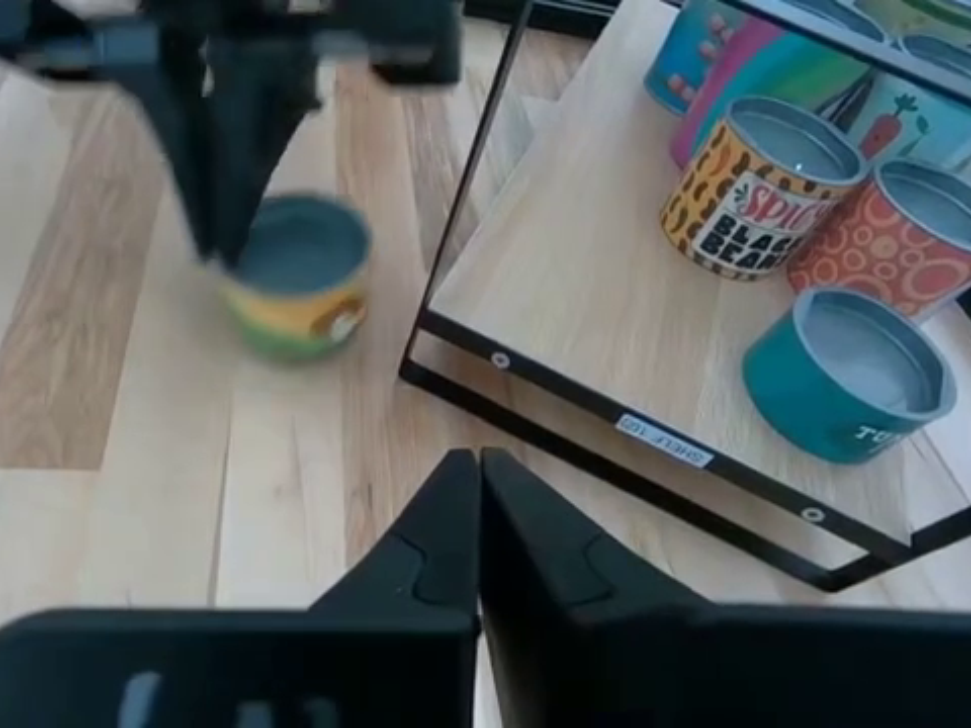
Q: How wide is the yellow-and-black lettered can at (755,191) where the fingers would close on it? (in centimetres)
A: 6.1 cm.
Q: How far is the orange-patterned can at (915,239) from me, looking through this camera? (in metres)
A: 0.272 m.
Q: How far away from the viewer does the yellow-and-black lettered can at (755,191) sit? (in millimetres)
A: 285 mm.
